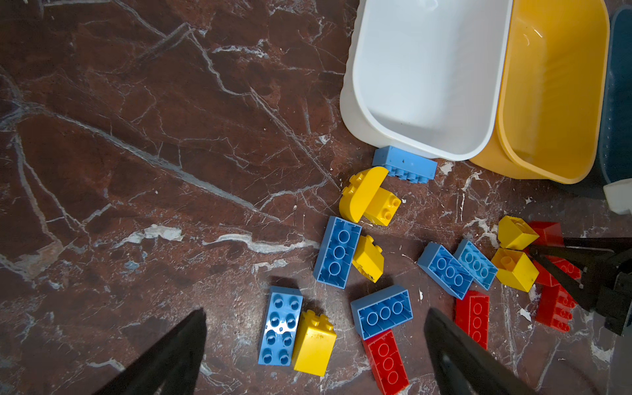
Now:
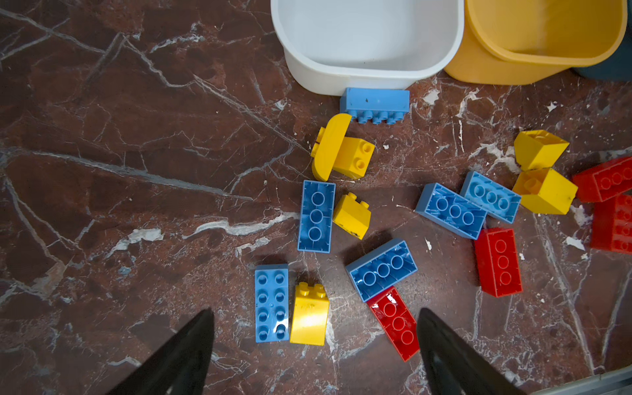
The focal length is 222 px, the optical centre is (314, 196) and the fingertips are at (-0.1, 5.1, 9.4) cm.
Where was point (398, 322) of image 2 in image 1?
[387, 363]
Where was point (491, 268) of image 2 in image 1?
[468, 326]
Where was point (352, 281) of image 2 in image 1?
[354, 317]
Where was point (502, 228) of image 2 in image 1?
[479, 292]
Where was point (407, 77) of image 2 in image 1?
[442, 155]
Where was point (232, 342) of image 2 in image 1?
[229, 359]
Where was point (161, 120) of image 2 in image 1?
[208, 121]
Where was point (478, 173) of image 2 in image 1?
[470, 242]
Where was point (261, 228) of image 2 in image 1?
[281, 250]
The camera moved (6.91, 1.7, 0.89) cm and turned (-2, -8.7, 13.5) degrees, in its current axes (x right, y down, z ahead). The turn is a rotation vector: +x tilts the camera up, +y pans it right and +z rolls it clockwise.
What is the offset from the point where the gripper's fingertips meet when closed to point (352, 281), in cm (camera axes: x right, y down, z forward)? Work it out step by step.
Same point in image 1: (354, 317)
Lens distortion: small
Corrected for the turn = (354, 317) rotated by (2, 8.7, -13.5) degrees = (416, 296)
Shift in x = 416 - 352 = 64 px
Pixels from centre = 416 - 314 = 102 px
Depth = (focal length · move right - pixels from centre · move ahead) / shift = (222 · 6.91 - 102 · 0.89) / 64 = (1534.02 - 90.78) / 64 = 1443.24 / 64 = 22.6 cm
Right of the camera ≈ 3.8 cm
Down from the camera ≈ 8.1 cm
Offset = (right, down, depth) - fingertips = (3.8, 8.1, 22.6) - (-0.1, 5.1, 9.4) = (3.9, 3.0, 13.2) cm
Between the fingers? no
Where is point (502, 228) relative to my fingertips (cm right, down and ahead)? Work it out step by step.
Same point in image 1: (479, 292)
Lens distortion: small
Corrected for the turn = (479, 292) rotated by (2, 8.7, -13.5) degrees = (556, 246)
Shift in x = 556 - 502 = 54 px
Pixels from centre = 556 - 314 = 242 px
Depth = (focal length · move right - pixels from centre · move ahead) / shift = (222 · 6.91 - 242 · 0.89) / 54 = (1534.02 - 215.38) / 54 = 1318.64 / 54 = 24.4 cm
Right of the camera ≈ 20.7 cm
Down from the camera ≈ 3.3 cm
Offset = (right, down, depth) - fingertips = (20.7, 3.3, 24.4) - (-0.1, 5.1, 9.4) = (20.8, -1.8, 15.0) cm
Between the fingers? no
